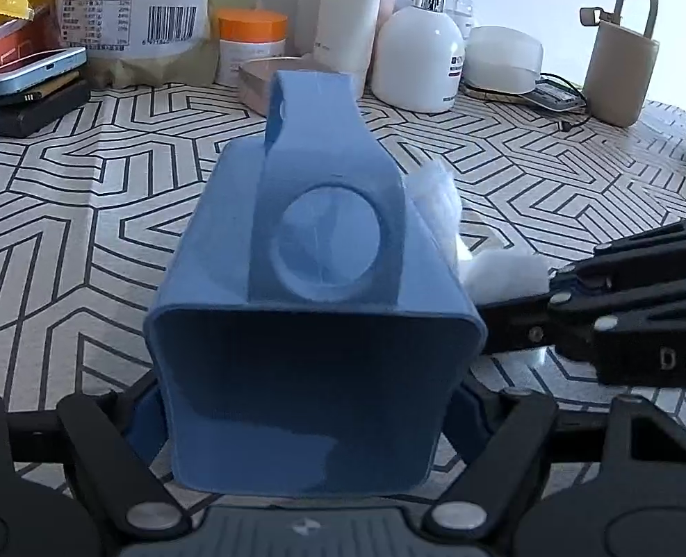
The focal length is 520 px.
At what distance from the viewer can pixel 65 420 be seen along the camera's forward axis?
0.083 metres

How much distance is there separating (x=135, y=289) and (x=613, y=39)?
20.64 inches

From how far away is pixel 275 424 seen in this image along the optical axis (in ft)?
0.414

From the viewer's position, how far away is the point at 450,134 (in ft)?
1.269

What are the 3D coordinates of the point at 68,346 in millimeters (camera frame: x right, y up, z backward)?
(-99, -26, -168)

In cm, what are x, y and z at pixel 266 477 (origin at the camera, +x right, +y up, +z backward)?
(-2.0, -5.3, -13.0)

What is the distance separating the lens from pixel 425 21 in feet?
1.250

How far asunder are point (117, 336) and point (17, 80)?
22.1 cm

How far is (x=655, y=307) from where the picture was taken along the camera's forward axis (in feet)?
0.447

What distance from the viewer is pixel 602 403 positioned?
18.7 centimetres

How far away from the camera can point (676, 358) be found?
0.122 metres

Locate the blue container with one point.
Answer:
(298, 317)

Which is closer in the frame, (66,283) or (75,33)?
(66,283)

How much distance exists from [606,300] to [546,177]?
22.8 cm

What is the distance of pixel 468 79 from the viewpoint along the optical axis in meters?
0.472

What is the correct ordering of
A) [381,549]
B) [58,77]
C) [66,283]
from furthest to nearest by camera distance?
[58,77] > [66,283] > [381,549]

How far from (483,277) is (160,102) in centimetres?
29.4
